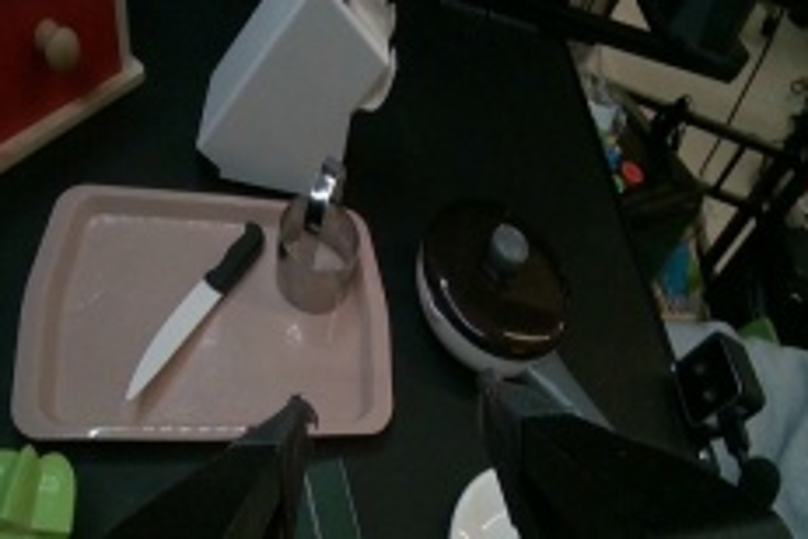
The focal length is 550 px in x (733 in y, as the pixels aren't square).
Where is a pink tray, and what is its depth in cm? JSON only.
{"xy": [113, 264], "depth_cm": 37.3}
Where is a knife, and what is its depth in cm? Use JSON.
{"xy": [239, 257], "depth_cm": 38.7}
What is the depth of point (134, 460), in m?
0.317
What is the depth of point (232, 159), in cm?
42.3
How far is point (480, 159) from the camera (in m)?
0.529
